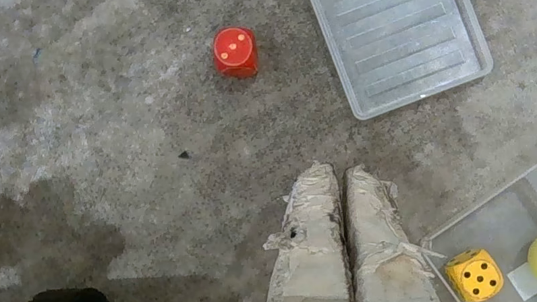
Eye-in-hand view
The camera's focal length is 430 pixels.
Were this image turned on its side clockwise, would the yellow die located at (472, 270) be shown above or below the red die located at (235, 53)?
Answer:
below
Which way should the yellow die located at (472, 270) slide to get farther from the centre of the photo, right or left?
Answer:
right
